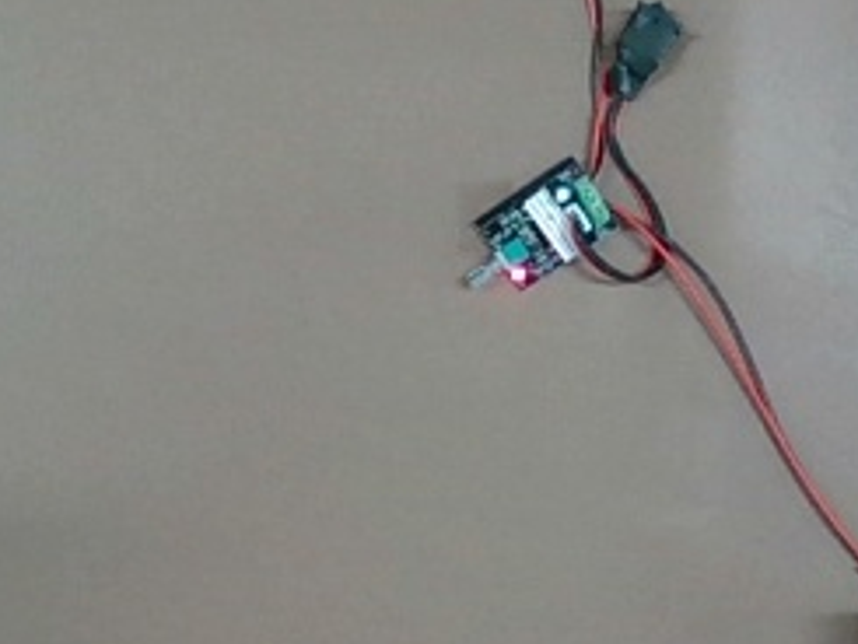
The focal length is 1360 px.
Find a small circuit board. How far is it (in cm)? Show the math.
Position in the image: (548, 218)
Endpoints: (465, 277), (598, 192)
Apparent size = sqrt((598 - 465)**2 + (277 - 192)**2) = 158 px
Real size ~ 6.5 cm
Distance from the camera = focal length * real size / apparent size = 1360 * 6.5 / 158 = 55.9 cm
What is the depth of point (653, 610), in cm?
58.4
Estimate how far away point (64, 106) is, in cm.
55.5
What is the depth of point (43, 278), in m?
0.56
